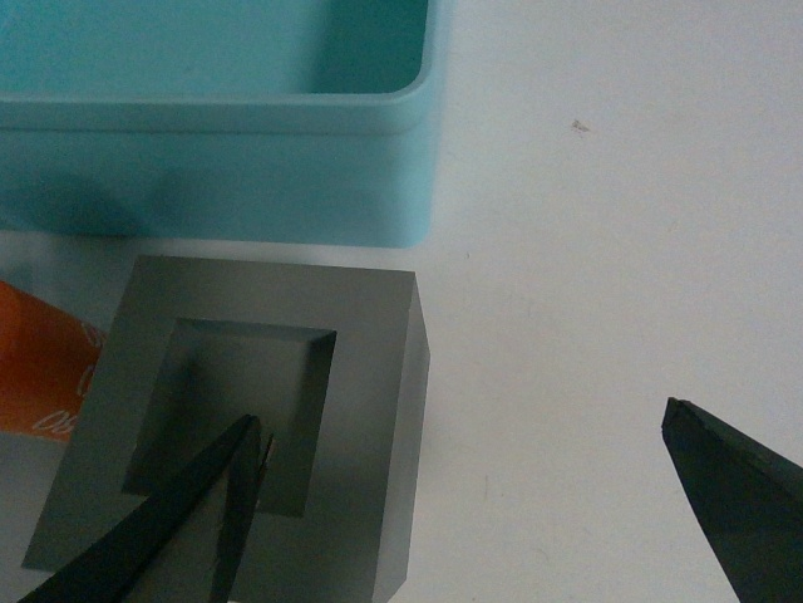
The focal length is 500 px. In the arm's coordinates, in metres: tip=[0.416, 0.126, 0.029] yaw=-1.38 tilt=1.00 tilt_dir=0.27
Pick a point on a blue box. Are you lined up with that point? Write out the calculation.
Blue box: at (277, 119)
Going straight down, the gripper lands at: (451, 491)
Gap right in the image: about -0.049 m
Gap up in the image: about 0.098 m
Image right, in the arm's axes = (cos(yaw), sin(yaw)) = (cos(-1.38), sin(-1.38)) = (0.190, -0.982)
Image up, in the arm's axes = (-sin(yaw), cos(yaw)) = (0.982, 0.190)
Move = gap right * image right + gap up * image up = -0.049 * (0.190, -0.982) + 0.098 * (0.982, 0.190) = (0.087, 0.067) m
Goal = tip + move = (0.416, 0.126) + (0.087, 0.067) = (0.503, 0.193) m
Distance to move = sqrt(0.087^2 + 0.067^2) = 0.110 m
Lined up (within 0.02 m)? 0.110 >= 0.02, so no
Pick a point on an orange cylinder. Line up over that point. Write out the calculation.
Orange cylinder: at (48, 348)
Going straight down, the gripper lands at: (451, 491)
Gap right in the image: about -0.131 m
Gap up in the image: about 0.035 m
Image right, in the arm's axes = (cos(yaw), sin(yaw)) = (cos(-1.38), sin(-1.38)) = (0.190, -0.982)
Image up, in the arm's axes = (-sin(yaw), cos(yaw)) = (0.982, 0.190)
Move = gap right * image right + gap up * image up = -0.131 * (0.190, -0.982) + 0.035 * (0.982, 0.190) = (0.009, 0.135) m
Goal = tip + move = (0.416, 0.126) + (0.009, 0.135) = (0.425, 0.261) m
Distance to move = sqrt(0.009^2 + 0.135^2) = 0.135 m
Lined up before the move (within 0.02 m)? 0.135 >= 0.02, so no
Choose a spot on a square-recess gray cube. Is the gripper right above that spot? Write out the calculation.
Square-recess gray cube: at (316, 351)
Going straight down, the gripper lands at: (451, 491)
Gap right in the image: about -0.039 m
Gap up in the image: about 0.032 m
Image right, in the arm's axes = (cos(yaw), sin(yaw)) = (cos(-1.38), sin(-1.38)) = (0.190, -0.982)
Image up, in the arm's axes = (-sin(yaw), cos(yaw)) = (0.982, 0.190)
Move = gap right * image right + gap up * image up = -0.039 * (0.190, -0.982) + 0.032 * (0.982, 0.190) = (0.024, 0.044) m
Goal = tip + move = (0.416, 0.126) + (0.024, 0.044) = (0.440, 0.170) m
Distance to move = sqrt(0.024^2 + 0.044^2) = 0.050 m
Lined up (within 0.02 m)? 0.050 >= 0.02, so no
